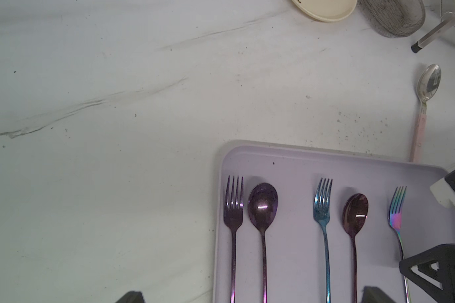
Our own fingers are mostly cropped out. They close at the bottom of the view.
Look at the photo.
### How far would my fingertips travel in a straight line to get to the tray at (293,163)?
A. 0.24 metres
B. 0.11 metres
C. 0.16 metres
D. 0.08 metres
A

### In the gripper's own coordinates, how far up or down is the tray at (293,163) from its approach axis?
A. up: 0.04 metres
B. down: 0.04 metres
B

